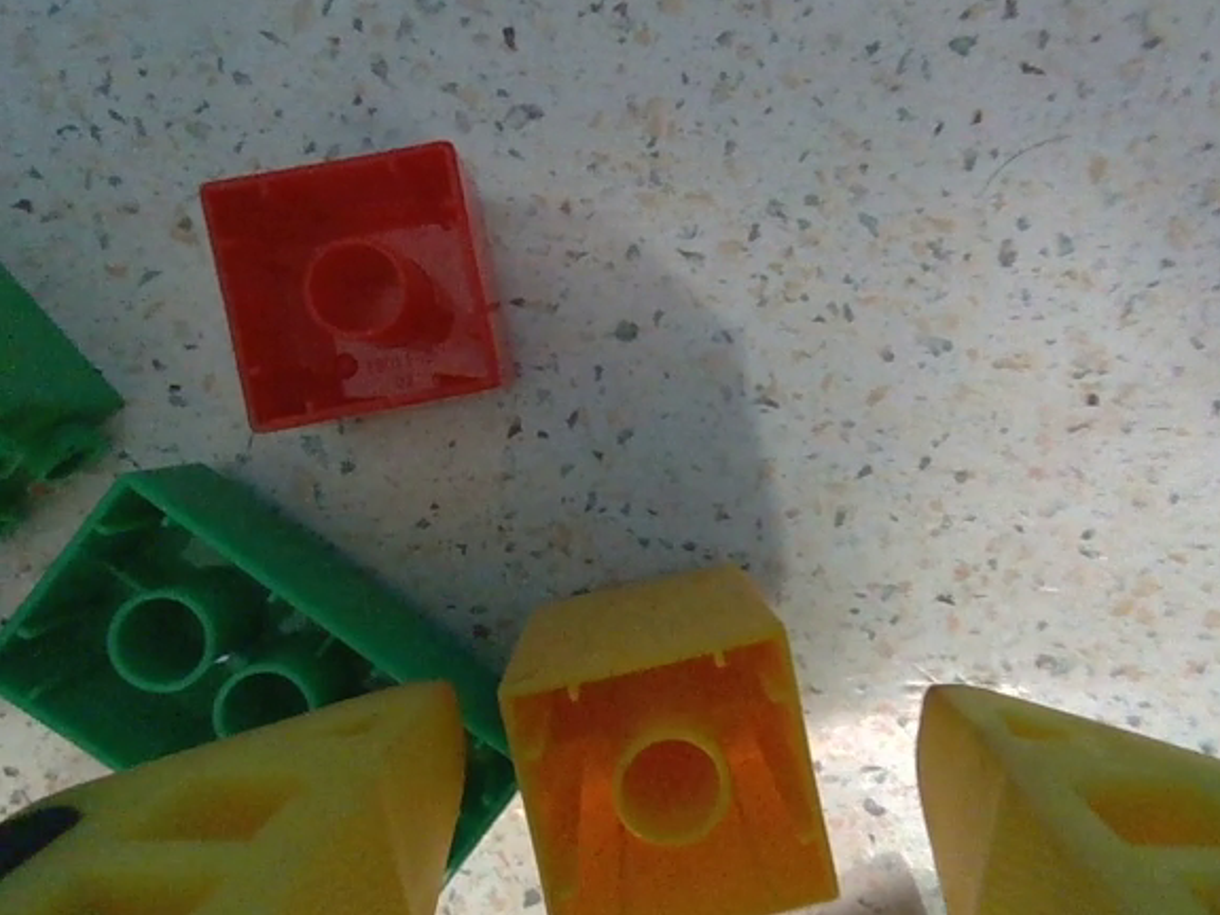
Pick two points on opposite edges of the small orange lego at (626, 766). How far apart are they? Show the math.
True size ≈ 3.1 cm
Opposite edges: (521, 789), (803, 728)
Size in the image = √((803 - 521)² + (789 - 728)²) = 289 px
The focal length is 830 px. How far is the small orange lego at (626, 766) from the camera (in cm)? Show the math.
Distance = focal length · true size / size in the image = 830 · 3.1 / 289 = 8.9 cm
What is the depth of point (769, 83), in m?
0.129
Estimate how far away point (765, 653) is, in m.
0.089
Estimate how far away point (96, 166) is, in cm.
12.2
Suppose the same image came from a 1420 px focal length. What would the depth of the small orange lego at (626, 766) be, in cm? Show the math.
Distance = focal length · true size / size in the image = 1420 · 3.1 / 289 = 15.2 cm
